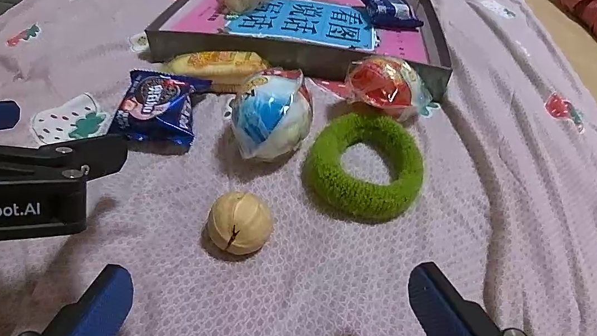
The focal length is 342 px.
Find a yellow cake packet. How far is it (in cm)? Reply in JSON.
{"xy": [215, 64], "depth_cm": 27.5}
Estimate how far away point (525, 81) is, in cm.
30.9
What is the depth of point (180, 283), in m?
0.160
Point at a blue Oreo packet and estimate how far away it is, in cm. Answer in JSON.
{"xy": [160, 109], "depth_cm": 22.9}
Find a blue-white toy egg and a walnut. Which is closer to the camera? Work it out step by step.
Blue-white toy egg: at (272, 117), depth ≈ 18.9 cm
Walnut: at (239, 223), depth ≈ 16.2 cm
Comparison: 16.2 < 18.9
Closer to the camera: walnut
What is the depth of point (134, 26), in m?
0.370
